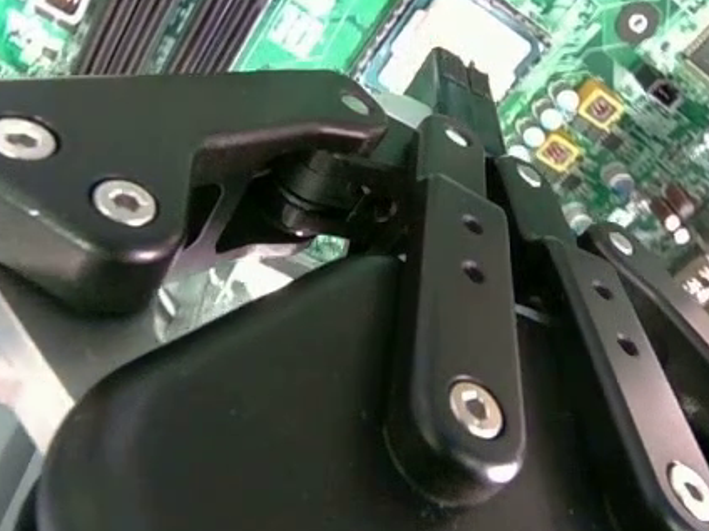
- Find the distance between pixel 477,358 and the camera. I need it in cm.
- I'd say 7.4 centimeters.
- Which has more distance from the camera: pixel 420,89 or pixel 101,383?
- Pixel 420,89, I'd say.
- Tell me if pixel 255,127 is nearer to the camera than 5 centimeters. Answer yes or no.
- no
